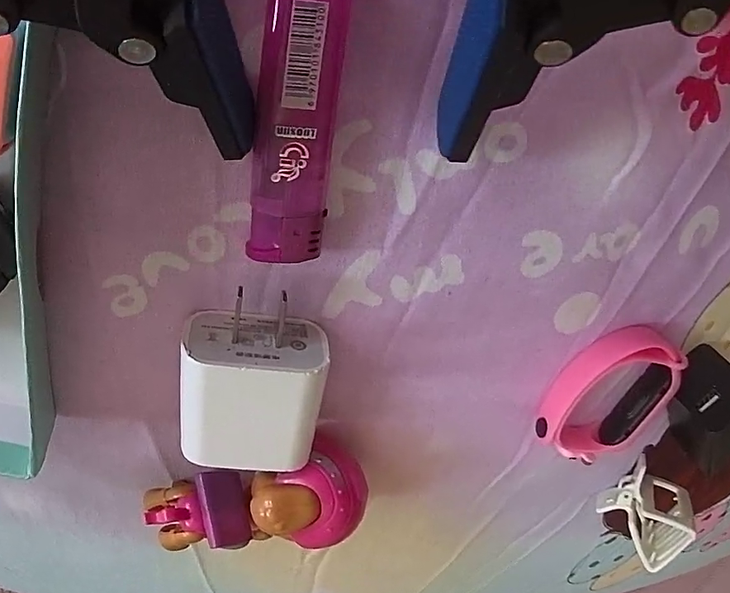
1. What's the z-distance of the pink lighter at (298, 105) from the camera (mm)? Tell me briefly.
The depth is 111 millimetres.
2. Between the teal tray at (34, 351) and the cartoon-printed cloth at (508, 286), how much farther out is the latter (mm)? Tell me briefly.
The cartoon-printed cloth at (508, 286) is 41 millimetres farther back.
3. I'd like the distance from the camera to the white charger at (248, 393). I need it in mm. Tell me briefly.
Estimated at 135 millimetres.
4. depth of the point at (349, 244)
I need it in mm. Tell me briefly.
Depth: 145 millimetres.
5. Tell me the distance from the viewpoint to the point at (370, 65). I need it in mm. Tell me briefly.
About 119 millimetres.
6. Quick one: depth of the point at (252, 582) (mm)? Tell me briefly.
That's 226 millimetres.
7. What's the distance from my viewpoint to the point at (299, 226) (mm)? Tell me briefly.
126 millimetres, roughly.
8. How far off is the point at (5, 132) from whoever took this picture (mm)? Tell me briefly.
The depth is 90 millimetres.
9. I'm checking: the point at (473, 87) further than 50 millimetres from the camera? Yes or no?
yes
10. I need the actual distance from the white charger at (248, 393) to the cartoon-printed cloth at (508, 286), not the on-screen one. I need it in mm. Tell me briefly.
About 88 millimetres.
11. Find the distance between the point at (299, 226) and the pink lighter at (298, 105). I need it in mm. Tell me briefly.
~31 millimetres
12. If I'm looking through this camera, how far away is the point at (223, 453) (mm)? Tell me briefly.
The camera is 145 millimetres from the point at (223, 453).
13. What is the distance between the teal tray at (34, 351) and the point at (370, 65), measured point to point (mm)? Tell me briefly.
I'd say 119 millimetres.
